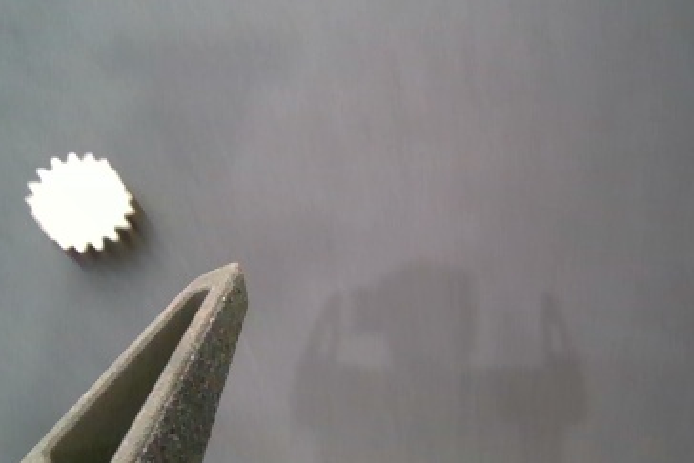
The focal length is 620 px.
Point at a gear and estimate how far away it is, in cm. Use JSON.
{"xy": [82, 208], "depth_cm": 29.2}
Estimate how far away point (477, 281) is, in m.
0.310
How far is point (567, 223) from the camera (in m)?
0.324
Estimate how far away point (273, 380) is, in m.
0.287
